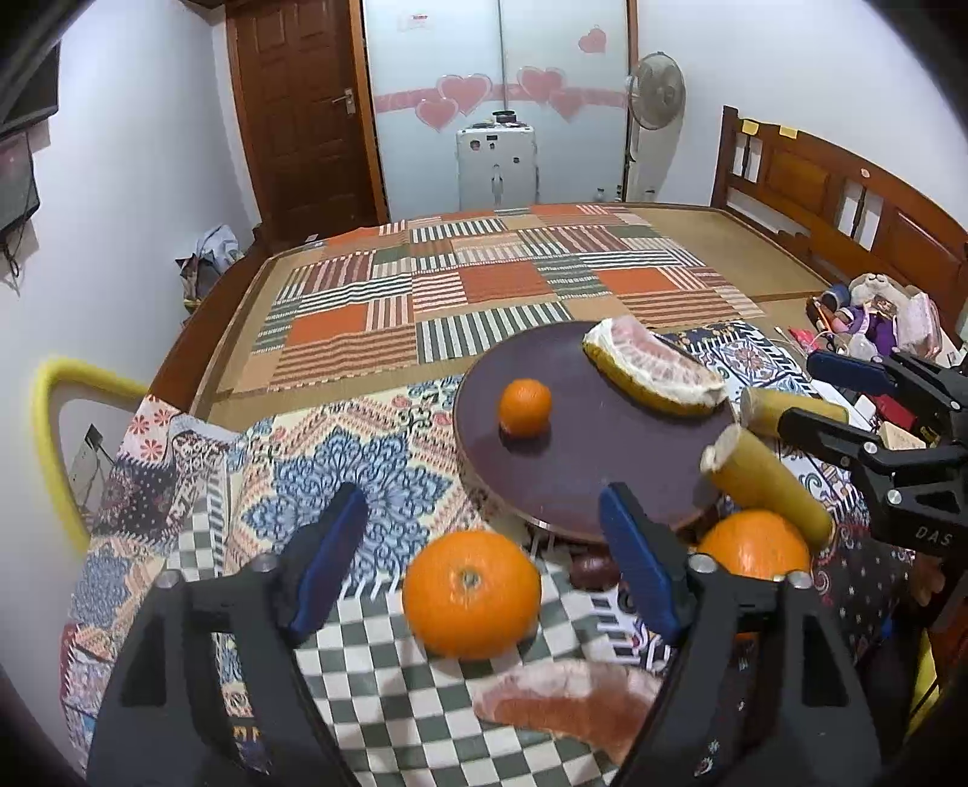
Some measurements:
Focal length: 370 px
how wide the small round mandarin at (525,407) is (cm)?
3 cm
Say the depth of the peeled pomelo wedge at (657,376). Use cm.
24 cm
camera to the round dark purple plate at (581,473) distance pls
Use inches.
9 in
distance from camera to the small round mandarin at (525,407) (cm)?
22 cm
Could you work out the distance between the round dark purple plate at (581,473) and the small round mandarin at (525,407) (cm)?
5 cm
